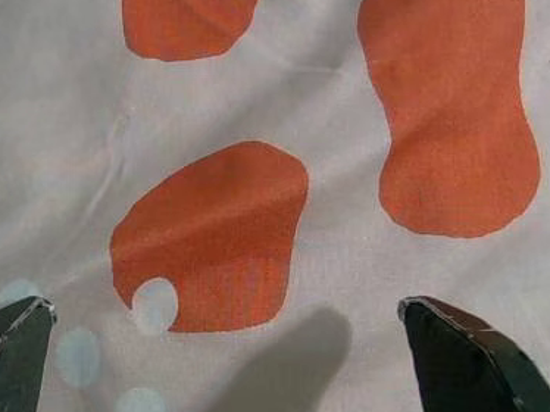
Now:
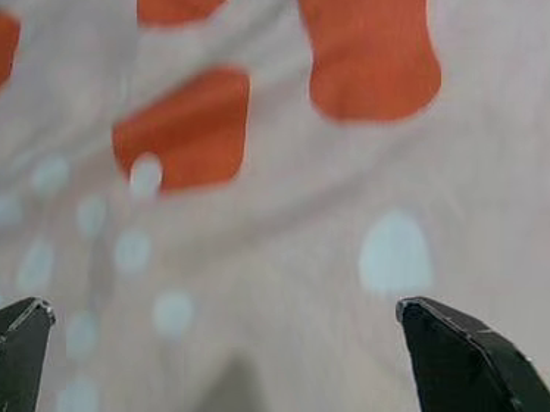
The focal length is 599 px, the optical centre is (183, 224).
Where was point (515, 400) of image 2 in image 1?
on the gripper
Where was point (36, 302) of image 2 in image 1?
on the gripper
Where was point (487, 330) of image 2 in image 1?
on the gripper
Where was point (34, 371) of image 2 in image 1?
on the gripper
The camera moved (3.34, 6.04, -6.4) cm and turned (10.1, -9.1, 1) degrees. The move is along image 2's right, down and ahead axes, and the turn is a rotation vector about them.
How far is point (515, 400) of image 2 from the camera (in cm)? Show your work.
In image 1: it moves with the camera, so can't triangulate
Estimated depth ≈ 7.7 cm
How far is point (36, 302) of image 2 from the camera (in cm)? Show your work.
In image 1: it moves with the camera, so can't triangulate
Estimated depth ≈ 10.8 cm
